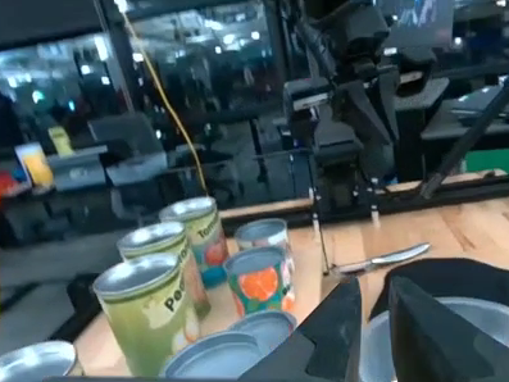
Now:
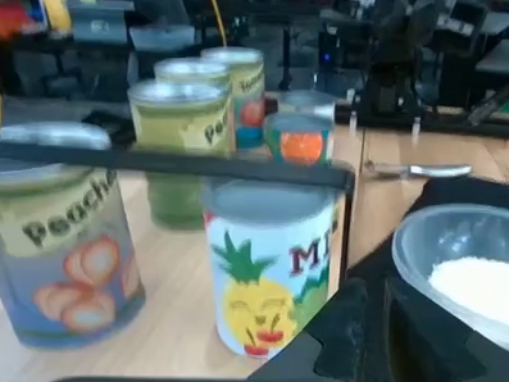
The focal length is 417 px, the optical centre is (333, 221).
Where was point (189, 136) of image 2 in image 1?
[152, 312]
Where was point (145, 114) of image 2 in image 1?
[111, 303]
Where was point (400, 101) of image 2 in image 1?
[355, 194]
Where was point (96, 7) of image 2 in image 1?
[74, 156]
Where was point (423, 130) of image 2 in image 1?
[382, 214]
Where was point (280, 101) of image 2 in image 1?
[238, 238]
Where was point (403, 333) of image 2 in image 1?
on the gripper
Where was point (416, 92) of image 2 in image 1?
[367, 181]
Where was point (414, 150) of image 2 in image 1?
[376, 238]
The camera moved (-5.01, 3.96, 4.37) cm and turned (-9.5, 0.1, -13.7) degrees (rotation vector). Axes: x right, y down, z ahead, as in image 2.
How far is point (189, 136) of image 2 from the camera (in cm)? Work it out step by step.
Same point in image 1: (152, 312)
Lens distortion: small
Corrected for the turn = (152, 312) rotated by (9.5, -0.1, 13.7) degrees = (146, 198)
Disparity in y = 198 − 136 = 62 px
Pixels from centre = 198 − 221 = -23 px
Depth = (focal length × move down − pixels from centre × move ahead) ÷ disparity = (417 × 3.96 − (-23) × 4.37) ÷ 62 = (1651.32 − (-100.51)) ÷ 62 = 1751.83 ÷ 62 = 28.3 cm
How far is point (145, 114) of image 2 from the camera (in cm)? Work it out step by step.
Same point in image 1: (111, 303)
Lens distortion: small
Corrected for the turn = (111, 303) rotated by (9.5, -0.1, 13.7) degrees = (107, 179)
Disparity in y = 179 − 114 = 65 px
Pixels from centre = 179 − 221 = -42 px
Depth = (focal length × move down − pixels from centre × move ahead) ÷ disparity = (417 × 3.96 − (-42) × 4.37) ÷ 65 = (1651.32 − (-183.54)) ÷ 65 = 1834.86 ÷ 65 = 28.2 cm
